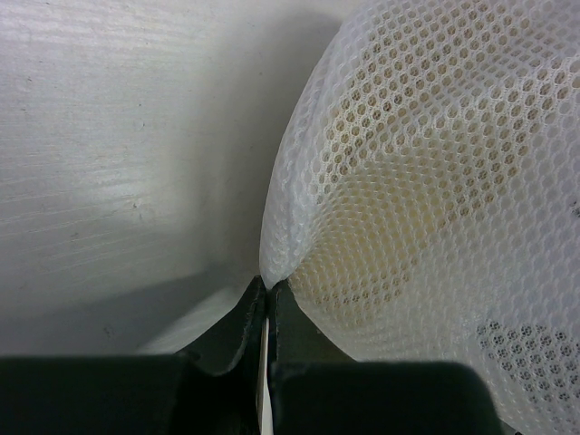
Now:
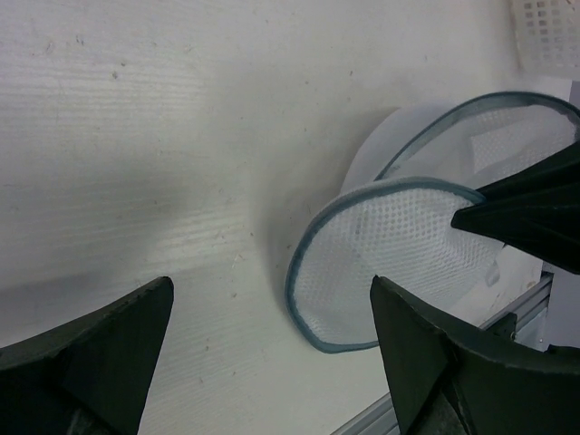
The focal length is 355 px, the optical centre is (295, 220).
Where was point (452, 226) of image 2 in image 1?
moved
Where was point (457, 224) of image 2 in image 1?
moved
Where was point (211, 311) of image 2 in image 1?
hidden
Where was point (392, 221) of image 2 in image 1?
moved
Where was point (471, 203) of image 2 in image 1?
moved
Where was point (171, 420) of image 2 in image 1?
out of view
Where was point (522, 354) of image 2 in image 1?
on the gripper
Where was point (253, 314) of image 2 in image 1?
hidden
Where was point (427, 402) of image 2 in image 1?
on the gripper
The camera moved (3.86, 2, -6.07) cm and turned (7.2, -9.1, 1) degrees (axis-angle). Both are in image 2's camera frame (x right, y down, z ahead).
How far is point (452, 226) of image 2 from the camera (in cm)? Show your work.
Match in image 1: it moved, so can't triangulate
Depth by eye ≈ 21.8 cm
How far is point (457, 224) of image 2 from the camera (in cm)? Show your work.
Match in image 1: it moved, so can't triangulate
Depth by eye ≈ 21.6 cm
